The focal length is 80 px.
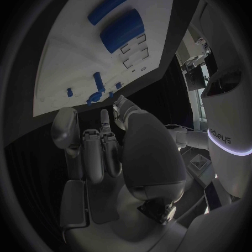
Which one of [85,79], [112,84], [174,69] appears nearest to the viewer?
[85,79]

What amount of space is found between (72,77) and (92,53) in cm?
5.8

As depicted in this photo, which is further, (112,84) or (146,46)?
(112,84)

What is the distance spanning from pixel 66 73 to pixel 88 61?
1.84 inches

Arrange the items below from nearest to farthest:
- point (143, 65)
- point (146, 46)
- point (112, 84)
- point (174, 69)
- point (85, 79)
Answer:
point (146, 46), point (85, 79), point (143, 65), point (112, 84), point (174, 69)

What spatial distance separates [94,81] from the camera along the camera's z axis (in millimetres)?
194

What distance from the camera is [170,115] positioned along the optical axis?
1208 mm

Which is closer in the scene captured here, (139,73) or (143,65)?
(143,65)

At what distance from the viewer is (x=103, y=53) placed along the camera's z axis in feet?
0.40

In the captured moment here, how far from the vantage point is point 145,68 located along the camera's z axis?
0.28m

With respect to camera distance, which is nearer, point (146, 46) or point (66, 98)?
point (146, 46)

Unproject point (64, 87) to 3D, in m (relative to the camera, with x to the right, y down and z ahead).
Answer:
(-0.142, -0.071, 0.125)

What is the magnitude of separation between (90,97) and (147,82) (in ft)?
1.57

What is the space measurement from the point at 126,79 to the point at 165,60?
0.21m

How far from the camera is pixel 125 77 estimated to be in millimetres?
288

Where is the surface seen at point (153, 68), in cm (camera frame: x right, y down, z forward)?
(13.9, -23.2, 31.5)

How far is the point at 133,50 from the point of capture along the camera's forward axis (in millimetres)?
135

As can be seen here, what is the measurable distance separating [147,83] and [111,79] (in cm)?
43.6

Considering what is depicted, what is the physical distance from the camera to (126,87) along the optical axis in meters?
0.46

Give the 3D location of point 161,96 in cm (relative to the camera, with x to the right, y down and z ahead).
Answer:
(61.6, -39.9, 115.5)

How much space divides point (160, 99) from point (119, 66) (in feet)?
3.75

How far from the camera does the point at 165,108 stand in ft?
3.88

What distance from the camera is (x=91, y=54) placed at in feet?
0.36
